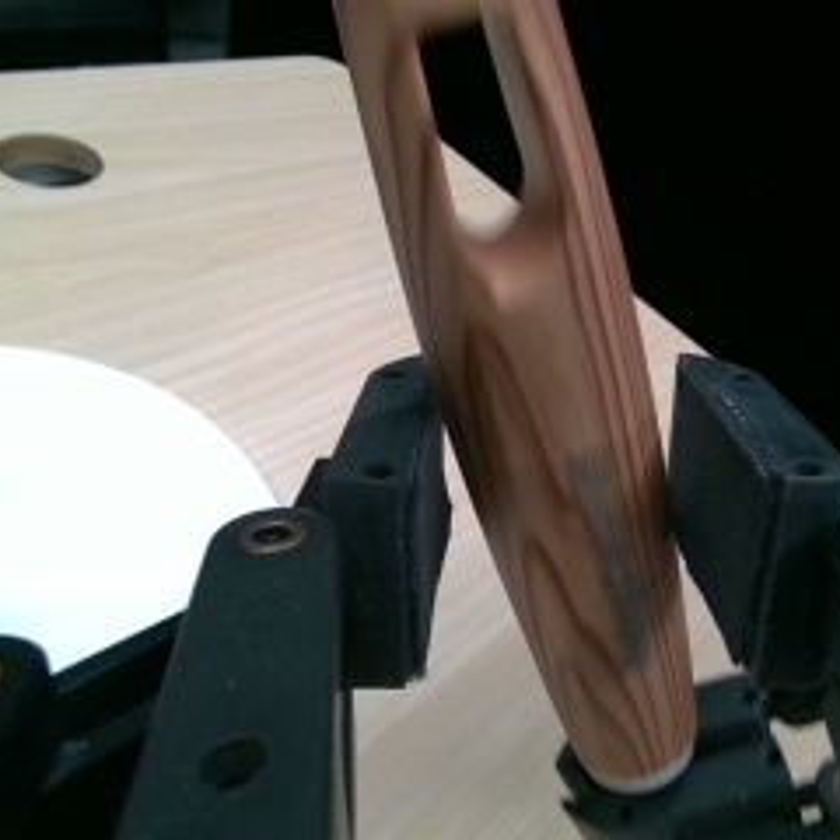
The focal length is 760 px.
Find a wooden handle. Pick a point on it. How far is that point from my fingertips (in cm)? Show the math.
Where the fingertips would meet: at (578, 434), depth ≈ 11.2 cm
Wooden handle: at (558, 474), depth ≈ 9.2 cm
Forward = object depth - fingertip depth = 9.2 - 11.2 = -2.0 cm
Right of the fingertips ≈ -0.4 cm
Down from the fingertips ≈ 0.4 cm
Total distance = √(forward² + right² + down²) = √((-2.0)² + (-0.4)² + 0.4²) = 2.1 cm
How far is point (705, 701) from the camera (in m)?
0.142
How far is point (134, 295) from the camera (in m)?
0.341
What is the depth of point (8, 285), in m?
0.320
